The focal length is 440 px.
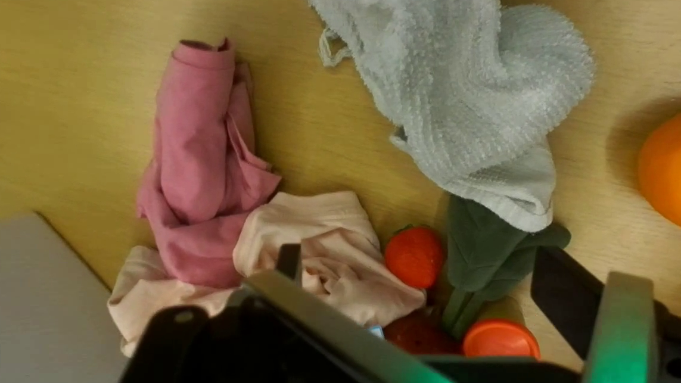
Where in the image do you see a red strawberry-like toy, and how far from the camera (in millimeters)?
(414, 258), 317 millimeters

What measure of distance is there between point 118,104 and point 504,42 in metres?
0.342

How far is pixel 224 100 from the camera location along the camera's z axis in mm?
325

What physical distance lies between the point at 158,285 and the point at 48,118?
225mm

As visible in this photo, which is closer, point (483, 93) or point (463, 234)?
point (483, 93)

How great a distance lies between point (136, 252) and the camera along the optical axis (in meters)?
0.411

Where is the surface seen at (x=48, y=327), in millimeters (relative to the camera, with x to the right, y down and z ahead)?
(-273, 127, 405)

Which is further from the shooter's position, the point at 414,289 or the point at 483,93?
the point at 414,289

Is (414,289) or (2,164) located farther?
(2,164)

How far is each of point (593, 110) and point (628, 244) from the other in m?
0.099

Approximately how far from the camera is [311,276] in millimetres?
325

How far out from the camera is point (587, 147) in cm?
30.5

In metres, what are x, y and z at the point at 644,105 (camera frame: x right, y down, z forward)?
(0.198, -0.056, 0.288)

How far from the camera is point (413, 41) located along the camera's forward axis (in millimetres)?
223

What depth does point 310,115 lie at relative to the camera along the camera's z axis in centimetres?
35.6

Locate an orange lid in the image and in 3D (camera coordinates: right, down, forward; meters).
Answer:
[501,339], at (0.110, 0.102, 0.300)

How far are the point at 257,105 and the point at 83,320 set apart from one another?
28.1cm

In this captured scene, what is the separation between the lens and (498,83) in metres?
0.238

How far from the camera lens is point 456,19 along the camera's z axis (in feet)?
0.734
